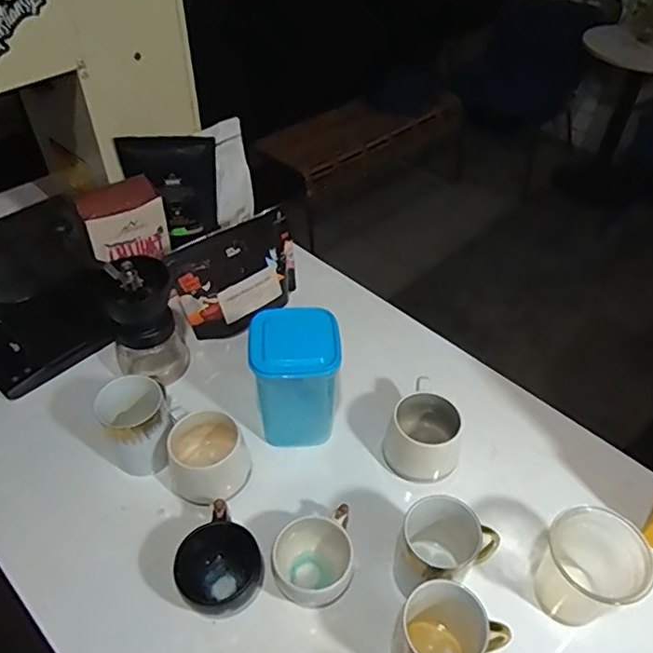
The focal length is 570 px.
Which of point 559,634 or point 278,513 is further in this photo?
point 278,513

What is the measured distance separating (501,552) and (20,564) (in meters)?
0.49

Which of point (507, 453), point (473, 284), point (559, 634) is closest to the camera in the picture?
point (559, 634)

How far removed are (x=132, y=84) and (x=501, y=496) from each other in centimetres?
71.8

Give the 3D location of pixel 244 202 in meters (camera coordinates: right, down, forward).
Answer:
(-0.137, -0.209, 0.976)

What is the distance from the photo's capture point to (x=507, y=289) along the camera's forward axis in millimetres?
2108

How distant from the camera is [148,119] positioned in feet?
2.75

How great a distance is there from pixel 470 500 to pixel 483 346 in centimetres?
152.5

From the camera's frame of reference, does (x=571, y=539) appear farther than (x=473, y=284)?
No

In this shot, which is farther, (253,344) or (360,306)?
(360,306)

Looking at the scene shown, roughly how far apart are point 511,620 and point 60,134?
0.88 meters

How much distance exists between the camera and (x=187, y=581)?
540mm

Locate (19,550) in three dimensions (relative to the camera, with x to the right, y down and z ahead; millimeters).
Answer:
(-307, 226, 577)

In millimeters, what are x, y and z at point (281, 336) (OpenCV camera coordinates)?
(-48, 12, 628)

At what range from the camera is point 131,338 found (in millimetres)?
695

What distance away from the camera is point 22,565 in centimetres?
56.7

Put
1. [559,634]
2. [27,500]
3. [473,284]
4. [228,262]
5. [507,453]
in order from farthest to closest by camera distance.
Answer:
[473,284]
[228,262]
[507,453]
[27,500]
[559,634]

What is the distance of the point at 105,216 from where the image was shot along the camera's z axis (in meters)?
0.77

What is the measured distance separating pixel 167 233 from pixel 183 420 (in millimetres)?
331

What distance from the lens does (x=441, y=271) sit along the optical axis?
2.18 m

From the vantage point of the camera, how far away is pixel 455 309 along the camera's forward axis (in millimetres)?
2136

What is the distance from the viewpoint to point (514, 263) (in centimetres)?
227.6

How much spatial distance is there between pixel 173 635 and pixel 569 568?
40.0cm
